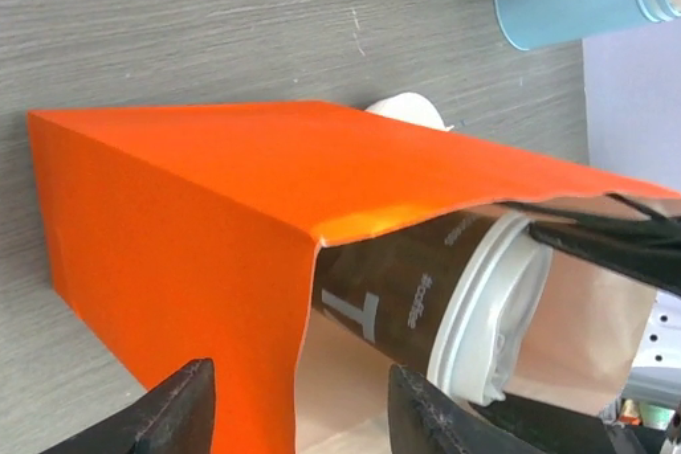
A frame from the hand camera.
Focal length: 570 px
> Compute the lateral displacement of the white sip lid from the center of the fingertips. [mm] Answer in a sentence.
It comes to 76 millimeters right.
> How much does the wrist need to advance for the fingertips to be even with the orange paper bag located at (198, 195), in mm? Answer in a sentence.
It's 59 millimeters.
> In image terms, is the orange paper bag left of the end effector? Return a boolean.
True
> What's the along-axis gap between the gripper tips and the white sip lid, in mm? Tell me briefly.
Around 63 millimeters forward.
